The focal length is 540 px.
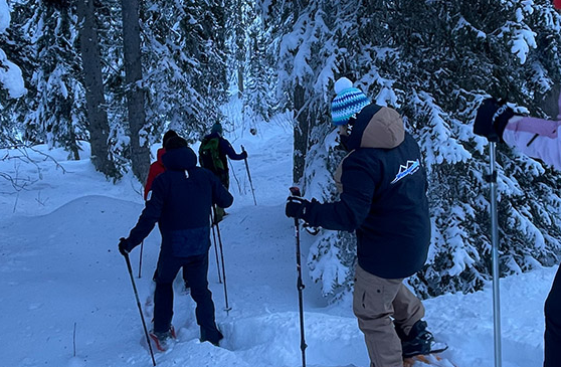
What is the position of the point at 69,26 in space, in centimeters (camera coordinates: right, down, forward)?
(-515, -378, 1412)

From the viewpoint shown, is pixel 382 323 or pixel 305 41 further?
pixel 305 41

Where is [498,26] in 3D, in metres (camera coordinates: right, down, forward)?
(2.54, -1.80, 6.48)

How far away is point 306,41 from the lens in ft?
22.4

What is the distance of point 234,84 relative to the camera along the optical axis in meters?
57.0

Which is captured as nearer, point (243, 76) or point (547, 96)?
point (547, 96)

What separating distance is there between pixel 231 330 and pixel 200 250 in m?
0.87

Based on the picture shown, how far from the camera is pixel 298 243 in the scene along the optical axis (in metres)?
4.11

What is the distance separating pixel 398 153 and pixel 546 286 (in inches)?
96.6

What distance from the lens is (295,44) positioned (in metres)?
7.08

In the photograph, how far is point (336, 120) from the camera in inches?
147

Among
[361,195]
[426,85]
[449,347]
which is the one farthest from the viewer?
[426,85]

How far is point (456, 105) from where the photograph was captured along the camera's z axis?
21.5 feet

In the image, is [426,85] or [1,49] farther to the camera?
[426,85]

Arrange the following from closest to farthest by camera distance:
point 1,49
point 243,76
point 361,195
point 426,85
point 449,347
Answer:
point 361,195, point 449,347, point 1,49, point 426,85, point 243,76

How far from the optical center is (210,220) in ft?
18.6

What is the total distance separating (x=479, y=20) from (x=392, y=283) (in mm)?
4159

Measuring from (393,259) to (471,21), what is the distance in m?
4.07

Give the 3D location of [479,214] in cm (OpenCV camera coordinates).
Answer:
(247, 40, 664)

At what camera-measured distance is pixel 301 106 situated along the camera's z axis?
8.54 meters

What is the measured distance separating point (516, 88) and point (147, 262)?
245 inches

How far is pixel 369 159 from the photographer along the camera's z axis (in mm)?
3384

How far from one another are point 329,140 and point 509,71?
2.36m
